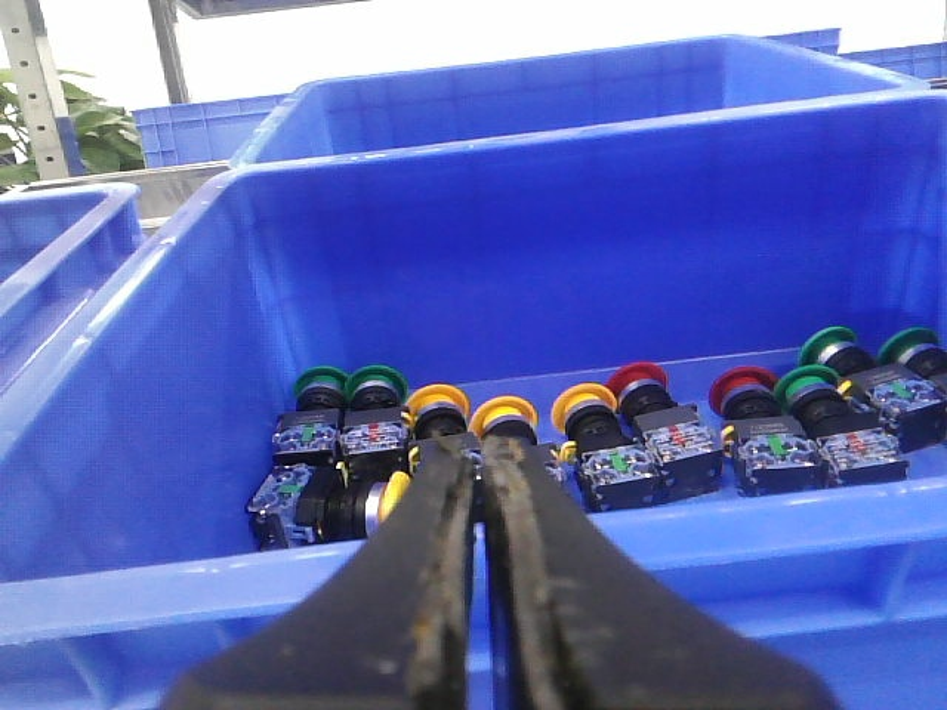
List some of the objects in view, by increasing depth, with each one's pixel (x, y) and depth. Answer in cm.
- blue plastic bin: [135, 445]; 25.9 cm
- blue plastic bin: [58, 246]; 33.3 cm
- blue plastic bin: [382, 113]; 72.8 cm
- blue plastic bin: [827, 42]; 144.0 cm
- blue plastic bin: [184, 133]; 144.1 cm

